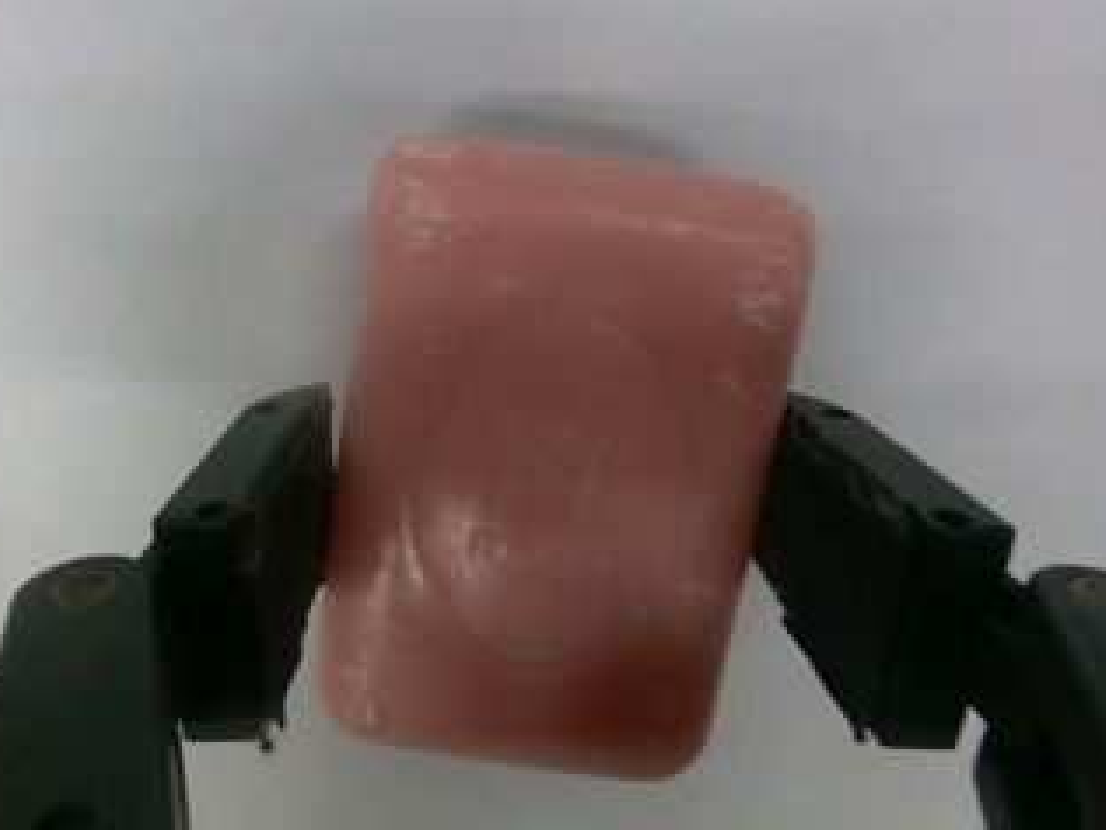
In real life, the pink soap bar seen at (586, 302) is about 0.07 metres long.
